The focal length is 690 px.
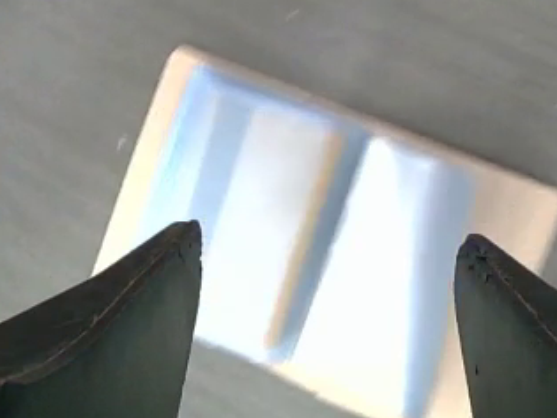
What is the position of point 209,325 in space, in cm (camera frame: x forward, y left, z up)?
(27.2, 2.6, -4.4)

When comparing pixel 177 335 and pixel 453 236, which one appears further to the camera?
pixel 453 236

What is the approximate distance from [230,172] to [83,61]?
7.9 cm

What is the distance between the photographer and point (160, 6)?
0.898 ft

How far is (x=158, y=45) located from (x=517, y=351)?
8.38 inches

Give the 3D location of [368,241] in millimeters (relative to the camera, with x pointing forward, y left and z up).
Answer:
(251, -33, -12)

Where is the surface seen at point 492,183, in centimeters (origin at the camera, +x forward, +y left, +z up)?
(24.7, -7.8, 0.9)

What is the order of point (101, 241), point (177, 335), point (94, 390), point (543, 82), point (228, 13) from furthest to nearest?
point (101, 241) > point (228, 13) > point (543, 82) > point (177, 335) > point (94, 390)

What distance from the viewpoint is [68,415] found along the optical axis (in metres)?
0.082

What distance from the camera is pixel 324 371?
0.858 feet

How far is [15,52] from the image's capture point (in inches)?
11.45

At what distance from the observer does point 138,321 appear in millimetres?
109

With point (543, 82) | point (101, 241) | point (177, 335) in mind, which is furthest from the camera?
point (101, 241)

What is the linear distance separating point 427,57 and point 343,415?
139 mm

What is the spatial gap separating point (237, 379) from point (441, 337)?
83 mm

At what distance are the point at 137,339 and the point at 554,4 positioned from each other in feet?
0.653

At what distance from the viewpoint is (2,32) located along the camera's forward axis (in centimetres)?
29.2

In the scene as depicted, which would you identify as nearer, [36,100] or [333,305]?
[333,305]

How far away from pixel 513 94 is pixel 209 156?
4.54 inches

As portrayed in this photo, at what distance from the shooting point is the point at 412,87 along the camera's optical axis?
0.827 ft

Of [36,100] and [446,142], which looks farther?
[36,100]

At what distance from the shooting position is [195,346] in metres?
0.282

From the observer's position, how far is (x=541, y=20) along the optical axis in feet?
0.782
